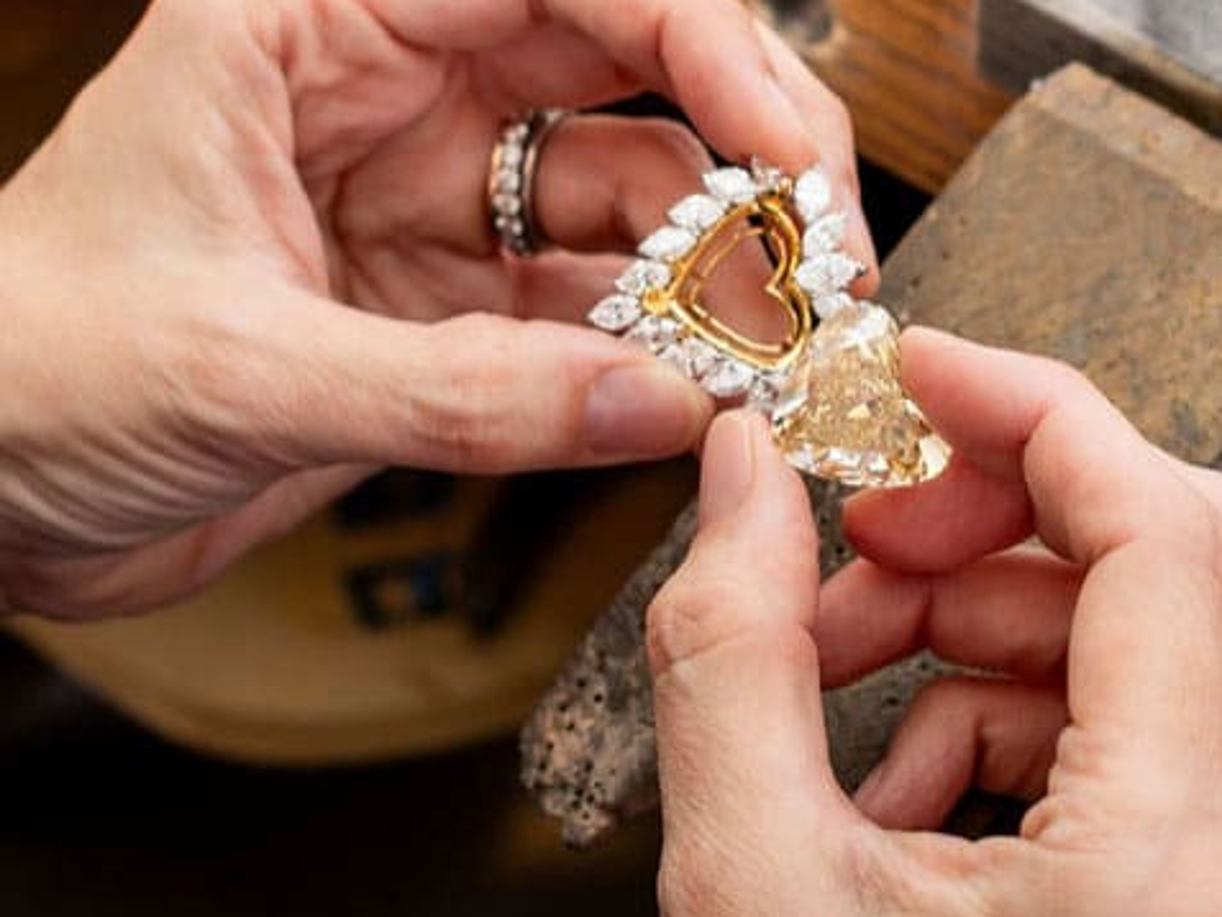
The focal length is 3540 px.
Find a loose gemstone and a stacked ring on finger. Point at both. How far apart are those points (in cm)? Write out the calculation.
Loose gemstone: at (854, 408), depth: about 40.9 cm
Stacked ring on finger: at (518, 180), depth: about 48.7 cm
Gap across the image: about 5.4 cm
Depth gap = 48.7 - 40.9 = 7.8 cm
Distance = sqrt(gap across the image^2 + depth gap^2) = sqrt(5.4^2 + 7.8^2) = 9.5 cm
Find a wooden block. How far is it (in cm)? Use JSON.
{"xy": [1187, 298], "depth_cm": 43.2}
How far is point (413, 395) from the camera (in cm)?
42.1
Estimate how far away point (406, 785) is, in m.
0.64
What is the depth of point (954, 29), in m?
0.48
